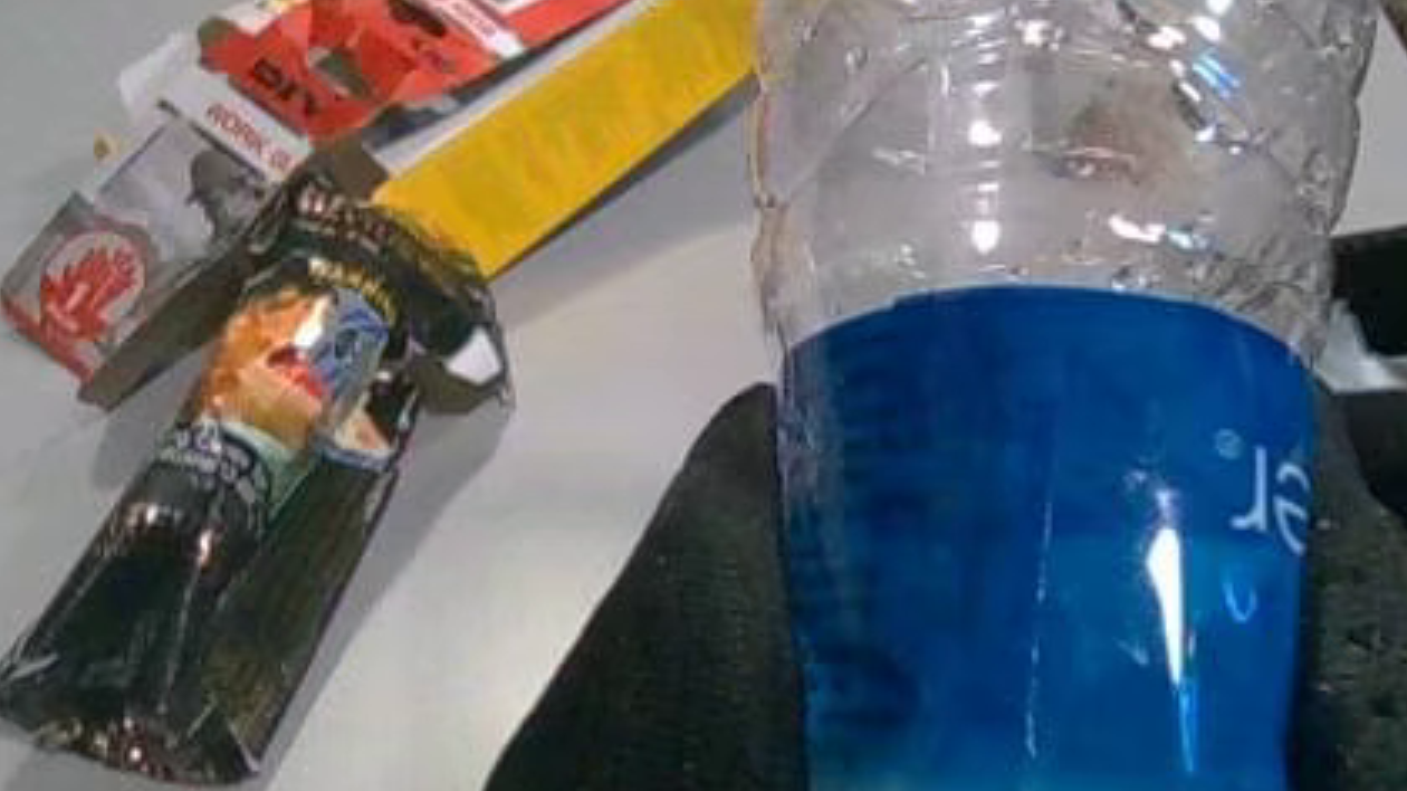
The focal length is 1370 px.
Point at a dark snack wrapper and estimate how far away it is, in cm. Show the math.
Pixel: (242, 477)
Endpoints: (113, 770), (421, 232)
Apparent span = √((421 - 113)² + (770 - 232)²) = 620 px
Real span ≈ 10.5 cm
Depth = focal length × real span / apparent span = 1370 × 10.5 / 620 = 23.2 cm
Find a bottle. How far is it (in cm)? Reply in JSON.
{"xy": [1063, 75], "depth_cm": 8.1}
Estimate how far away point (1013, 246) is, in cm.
7.3
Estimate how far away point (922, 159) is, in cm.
7.8
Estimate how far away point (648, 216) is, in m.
0.337
